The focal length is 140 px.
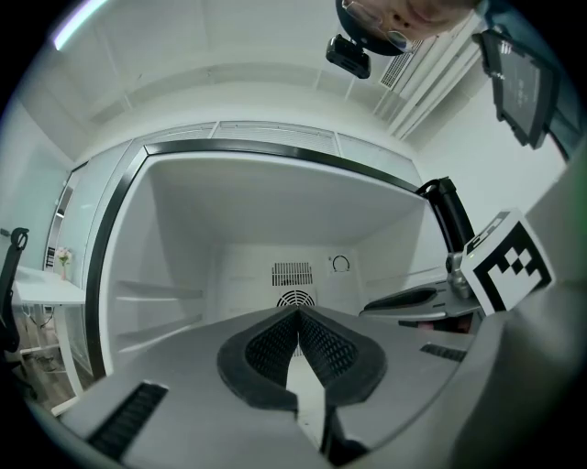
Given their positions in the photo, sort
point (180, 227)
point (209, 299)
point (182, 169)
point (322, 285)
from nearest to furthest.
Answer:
point (182, 169), point (180, 227), point (209, 299), point (322, 285)

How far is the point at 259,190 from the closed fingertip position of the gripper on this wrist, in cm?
11.4

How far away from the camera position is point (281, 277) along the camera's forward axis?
10.85 inches

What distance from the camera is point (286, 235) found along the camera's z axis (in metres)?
0.252

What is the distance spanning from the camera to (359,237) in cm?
28.8

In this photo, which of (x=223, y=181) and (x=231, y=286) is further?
(x=231, y=286)

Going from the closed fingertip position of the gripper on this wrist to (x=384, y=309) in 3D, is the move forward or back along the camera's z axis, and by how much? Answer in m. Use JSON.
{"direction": "forward", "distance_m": 0.035}

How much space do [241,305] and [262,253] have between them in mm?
112

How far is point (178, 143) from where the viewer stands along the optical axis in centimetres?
9.3

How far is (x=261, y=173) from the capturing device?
0.119 metres

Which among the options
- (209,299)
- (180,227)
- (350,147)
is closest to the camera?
(180,227)

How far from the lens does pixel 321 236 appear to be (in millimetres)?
271

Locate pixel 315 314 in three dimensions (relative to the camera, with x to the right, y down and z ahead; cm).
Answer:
(1.6, 5.8, 9.3)

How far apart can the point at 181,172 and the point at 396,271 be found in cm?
34.5

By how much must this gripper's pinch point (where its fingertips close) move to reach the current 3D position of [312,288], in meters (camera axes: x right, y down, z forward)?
(0.030, 0.058, 0.173)

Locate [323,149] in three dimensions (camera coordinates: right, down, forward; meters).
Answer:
(0.237, -0.713, 1.015)

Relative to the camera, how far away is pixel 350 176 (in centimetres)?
13.0

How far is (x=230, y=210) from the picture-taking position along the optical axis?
15.9cm

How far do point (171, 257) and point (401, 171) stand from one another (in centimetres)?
174.4

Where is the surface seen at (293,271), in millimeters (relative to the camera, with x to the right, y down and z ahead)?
(-3, 75, 286)

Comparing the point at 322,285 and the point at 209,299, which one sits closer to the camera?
the point at 209,299

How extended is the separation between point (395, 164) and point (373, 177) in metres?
1.553

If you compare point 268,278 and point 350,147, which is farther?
point 350,147

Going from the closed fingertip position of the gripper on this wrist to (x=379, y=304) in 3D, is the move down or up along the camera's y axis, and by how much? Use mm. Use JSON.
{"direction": "down", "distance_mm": 38}

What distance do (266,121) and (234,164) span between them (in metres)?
1.310

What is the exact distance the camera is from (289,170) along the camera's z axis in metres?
0.120

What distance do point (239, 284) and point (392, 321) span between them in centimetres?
24.9
